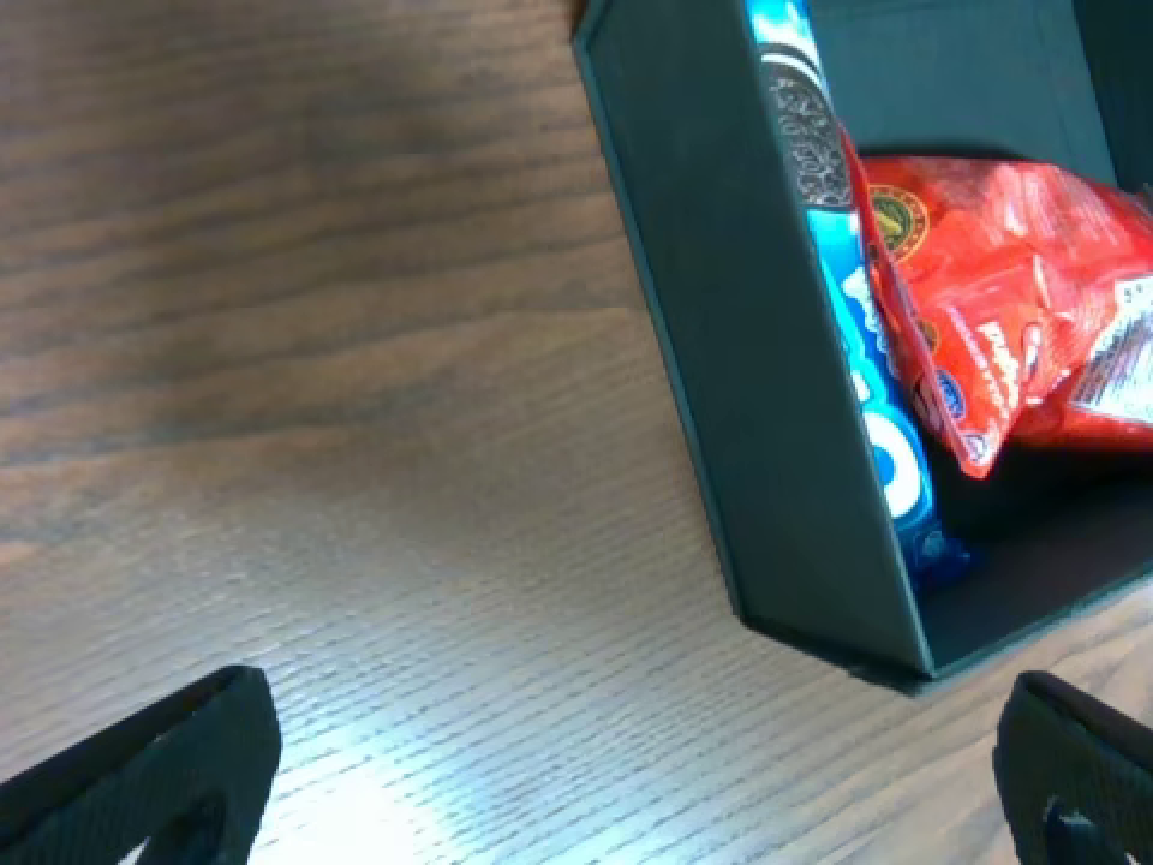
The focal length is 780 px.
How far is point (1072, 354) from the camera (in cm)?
22.6
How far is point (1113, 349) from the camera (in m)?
0.23
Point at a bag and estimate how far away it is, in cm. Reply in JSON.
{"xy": [1046, 315], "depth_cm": 22.1}
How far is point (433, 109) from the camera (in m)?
0.21
